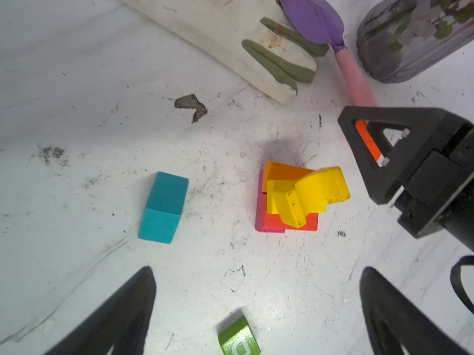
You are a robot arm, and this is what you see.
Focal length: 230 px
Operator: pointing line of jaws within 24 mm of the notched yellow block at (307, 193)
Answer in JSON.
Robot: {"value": false}
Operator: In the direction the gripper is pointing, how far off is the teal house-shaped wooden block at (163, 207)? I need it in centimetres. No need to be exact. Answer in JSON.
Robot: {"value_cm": 9}
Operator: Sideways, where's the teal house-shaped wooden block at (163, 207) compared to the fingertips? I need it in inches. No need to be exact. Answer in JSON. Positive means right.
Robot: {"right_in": -3}
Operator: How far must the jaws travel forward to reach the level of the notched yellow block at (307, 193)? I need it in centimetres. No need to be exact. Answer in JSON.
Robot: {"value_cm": 10}
